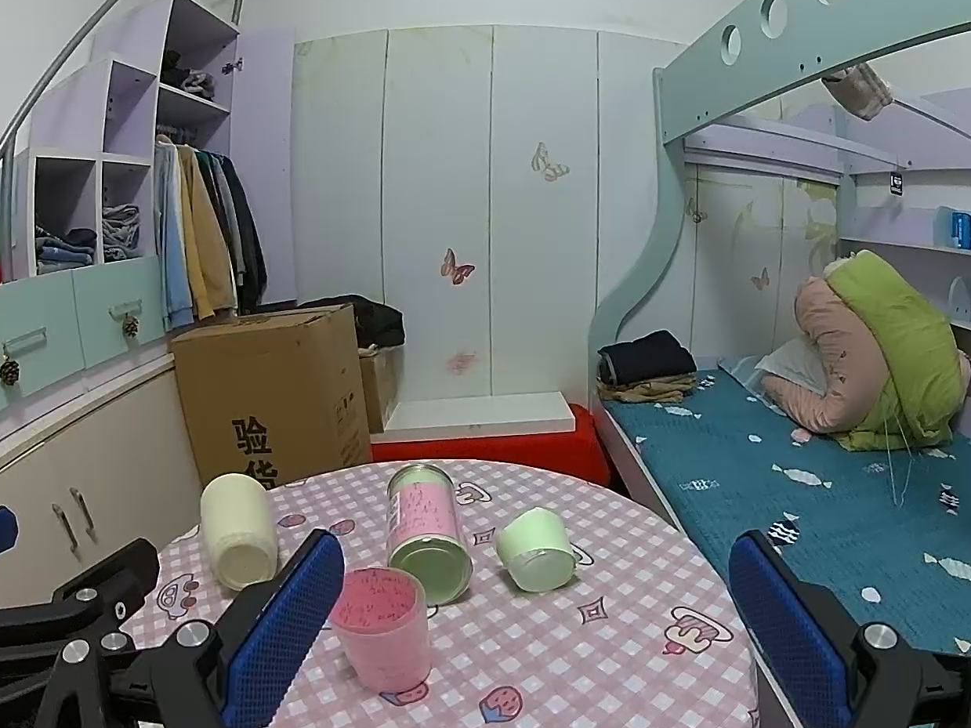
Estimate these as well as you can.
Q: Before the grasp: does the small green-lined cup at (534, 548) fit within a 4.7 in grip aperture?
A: yes
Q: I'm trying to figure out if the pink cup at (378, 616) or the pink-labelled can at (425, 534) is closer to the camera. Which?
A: the pink cup
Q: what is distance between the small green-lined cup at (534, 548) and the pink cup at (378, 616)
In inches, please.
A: around 5.4 in
